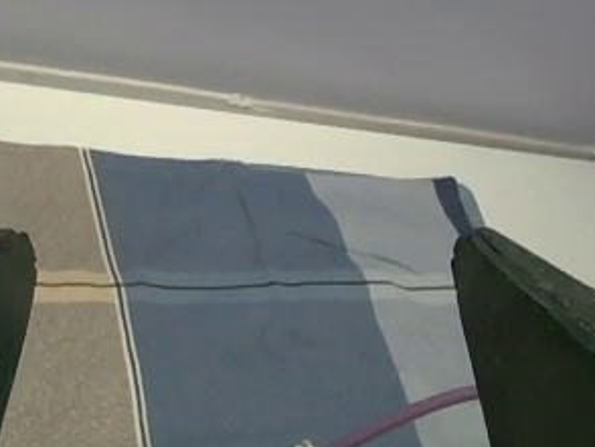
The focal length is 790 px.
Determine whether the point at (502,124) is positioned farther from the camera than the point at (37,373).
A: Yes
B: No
A: Yes
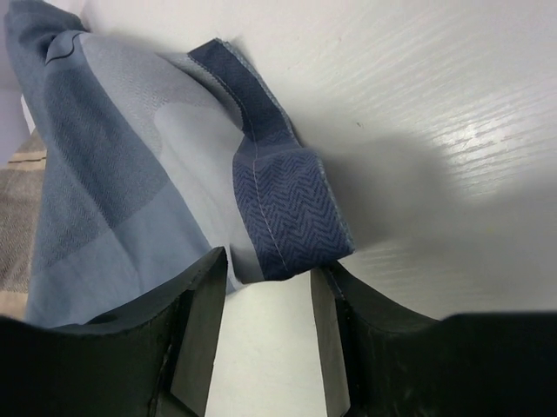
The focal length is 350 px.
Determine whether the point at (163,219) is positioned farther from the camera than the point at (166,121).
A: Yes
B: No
A: Yes
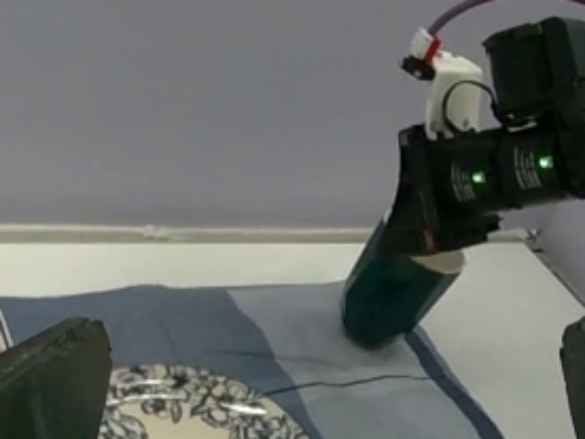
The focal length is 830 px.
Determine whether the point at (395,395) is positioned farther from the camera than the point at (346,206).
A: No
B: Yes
A: No
